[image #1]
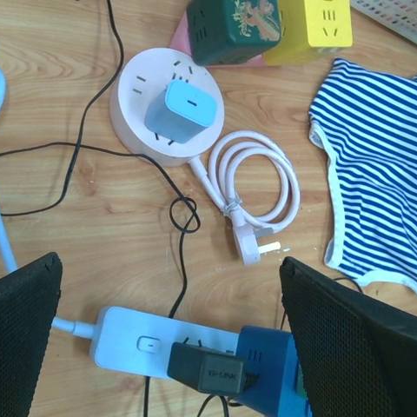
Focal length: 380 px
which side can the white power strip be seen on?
left
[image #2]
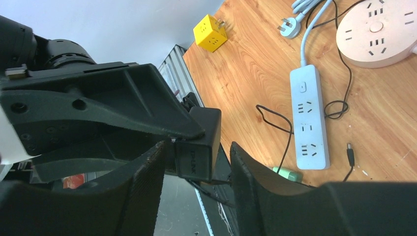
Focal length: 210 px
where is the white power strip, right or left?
right
